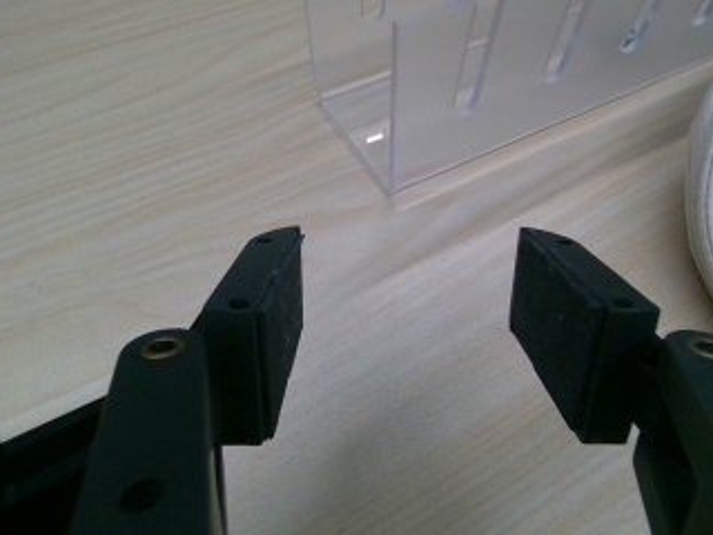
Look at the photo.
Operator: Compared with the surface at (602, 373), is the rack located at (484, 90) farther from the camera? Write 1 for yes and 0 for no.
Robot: 1
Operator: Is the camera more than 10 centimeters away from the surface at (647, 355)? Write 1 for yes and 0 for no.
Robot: 0
